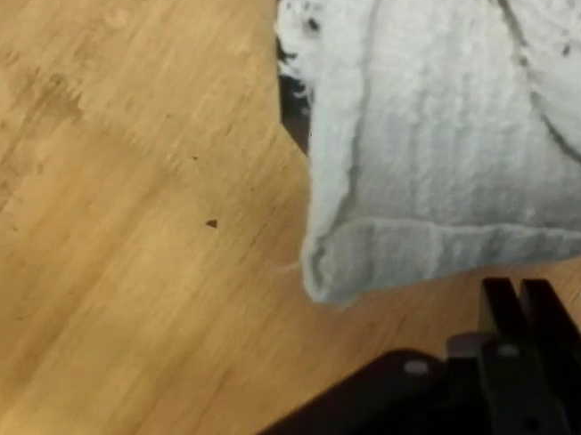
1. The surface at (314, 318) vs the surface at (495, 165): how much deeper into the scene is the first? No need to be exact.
16 cm
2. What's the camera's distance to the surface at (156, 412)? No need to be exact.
29 cm
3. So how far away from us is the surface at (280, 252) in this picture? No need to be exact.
28 cm
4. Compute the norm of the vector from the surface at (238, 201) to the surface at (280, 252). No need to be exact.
3 cm
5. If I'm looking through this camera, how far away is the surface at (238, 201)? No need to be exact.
28 cm
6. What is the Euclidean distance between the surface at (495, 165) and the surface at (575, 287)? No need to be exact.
18 cm
